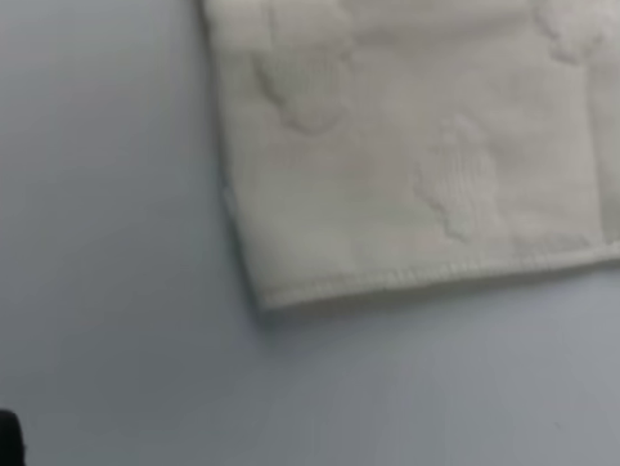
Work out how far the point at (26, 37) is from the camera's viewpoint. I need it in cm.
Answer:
27
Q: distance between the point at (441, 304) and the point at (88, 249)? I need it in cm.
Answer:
12
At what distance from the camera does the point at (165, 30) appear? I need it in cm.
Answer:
26
